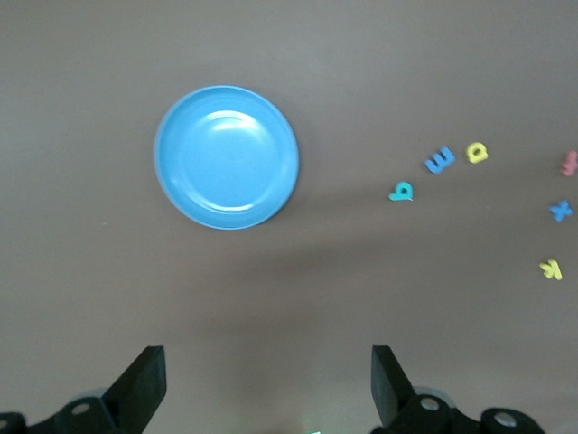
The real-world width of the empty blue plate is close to 8 inches.
